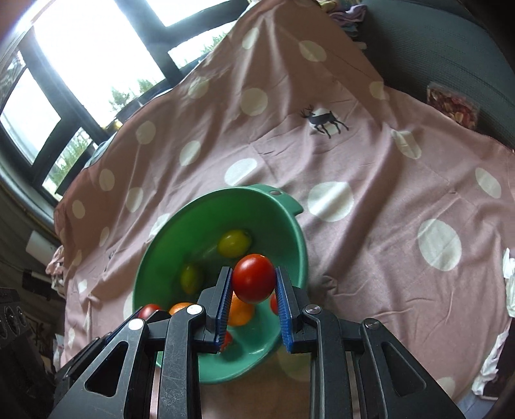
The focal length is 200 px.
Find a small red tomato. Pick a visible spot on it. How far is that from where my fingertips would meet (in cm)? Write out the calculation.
Where the fingertips would meet: pixel (258, 275), depth ≈ 12.9 cm
Small red tomato: pixel (254, 272), depth ≈ 11.0 cm
Ahead = object depth - fingertip depth = 11.0 - 12.9 = -1.9 cm
Right of the fingertips ≈ -0.2 cm
Down from the fingertips ≈ -0.7 cm
Straight-line distance = sqrt(ahead^2 + right^2 + down^2) = sqrt((-1.9)^2 + (-0.2)^2 + (-0.7)^2) = 2.0 cm
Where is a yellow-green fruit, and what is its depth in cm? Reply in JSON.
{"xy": [235, 243], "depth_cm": 24.1}
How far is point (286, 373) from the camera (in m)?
0.149
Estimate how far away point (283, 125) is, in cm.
38.4
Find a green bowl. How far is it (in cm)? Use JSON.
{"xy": [261, 210], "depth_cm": 21.5}
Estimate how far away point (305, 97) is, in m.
0.358
